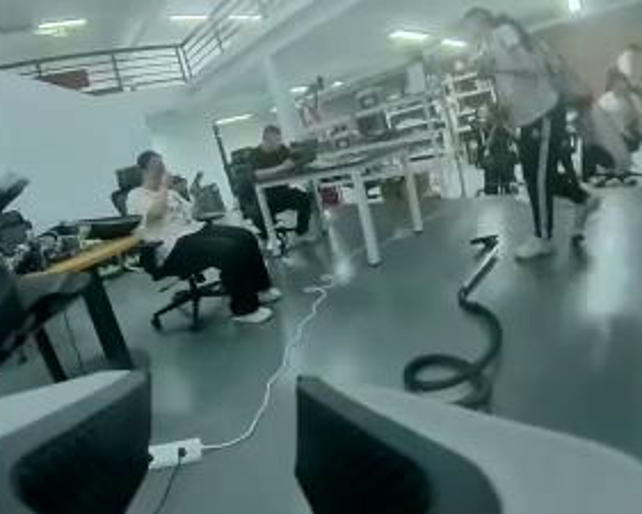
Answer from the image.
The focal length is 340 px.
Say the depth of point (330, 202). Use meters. approximately 5.114 m
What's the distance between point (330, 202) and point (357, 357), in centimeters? approximately 377.9 cm
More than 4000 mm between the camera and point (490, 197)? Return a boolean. false
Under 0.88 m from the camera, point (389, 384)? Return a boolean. false
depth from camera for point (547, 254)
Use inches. approximately 79.1 in
